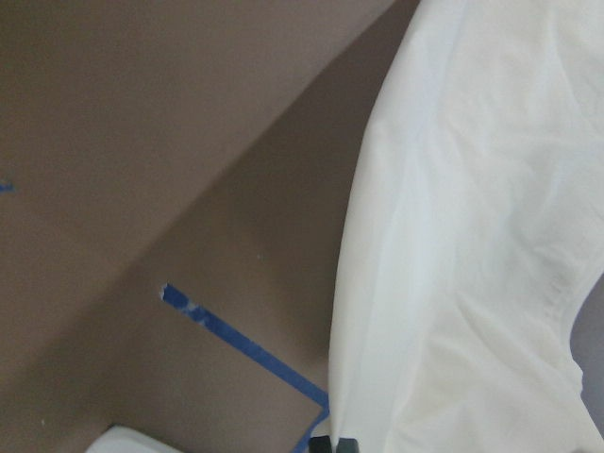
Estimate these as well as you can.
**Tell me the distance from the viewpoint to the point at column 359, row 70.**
29.9 cm, roughly.

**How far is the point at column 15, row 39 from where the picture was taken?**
That's 22.2 cm.

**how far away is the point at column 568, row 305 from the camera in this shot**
Its depth is about 39.3 cm.

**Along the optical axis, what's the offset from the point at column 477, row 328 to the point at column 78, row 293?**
Estimated -7.7 cm.

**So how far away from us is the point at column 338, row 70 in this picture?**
29.3 cm or so.

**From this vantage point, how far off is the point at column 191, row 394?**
28.3 cm or so.

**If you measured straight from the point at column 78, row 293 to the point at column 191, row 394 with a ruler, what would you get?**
That's roughly 9.6 cm.

